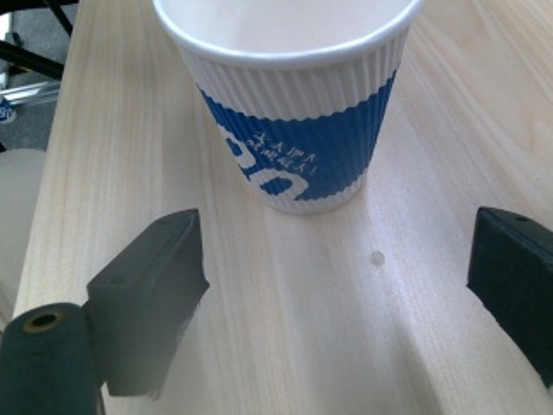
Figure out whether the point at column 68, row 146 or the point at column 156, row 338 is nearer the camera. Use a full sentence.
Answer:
Of the point at column 156, row 338 and the point at column 68, row 146, the camera is closer to the point at column 156, row 338.
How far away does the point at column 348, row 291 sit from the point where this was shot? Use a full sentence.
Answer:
From the viewpoint of this photo, the point at column 348, row 291 is 14.6 centimeters away.
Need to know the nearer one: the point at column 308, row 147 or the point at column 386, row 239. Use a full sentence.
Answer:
Measured from the camera, the closer of the point at column 308, row 147 and the point at column 386, row 239 is the point at column 308, row 147.
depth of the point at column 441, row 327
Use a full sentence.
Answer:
The depth of the point at column 441, row 327 is 13.4 centimeters.
